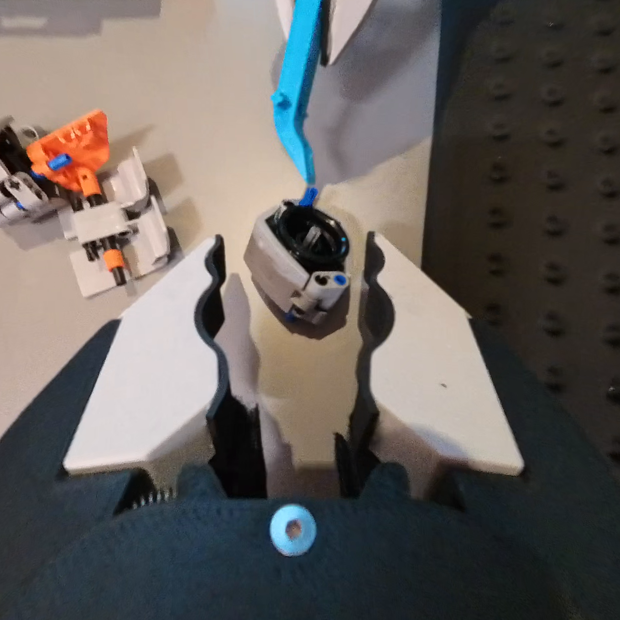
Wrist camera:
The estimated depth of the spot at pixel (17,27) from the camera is 19 centimeters.
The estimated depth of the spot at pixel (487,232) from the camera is 16 centimeters.
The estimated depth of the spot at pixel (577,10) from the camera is 17 centimeters.
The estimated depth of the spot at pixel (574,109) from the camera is 17 centimeters.
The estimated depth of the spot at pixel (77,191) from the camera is 17 centimeters.
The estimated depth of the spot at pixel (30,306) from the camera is 17 centimeters.
